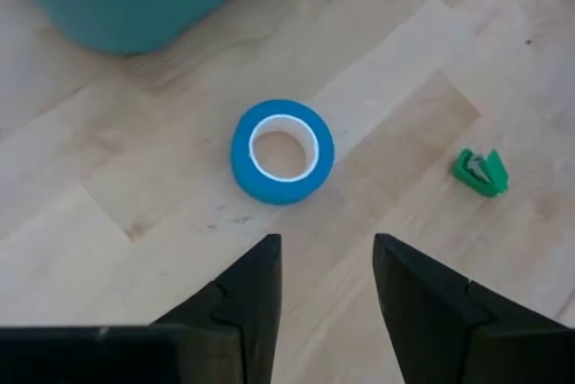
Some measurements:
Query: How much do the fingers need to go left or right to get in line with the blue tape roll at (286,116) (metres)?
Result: 0.014 m left
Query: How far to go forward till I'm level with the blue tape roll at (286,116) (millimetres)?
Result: approximately 130 mm
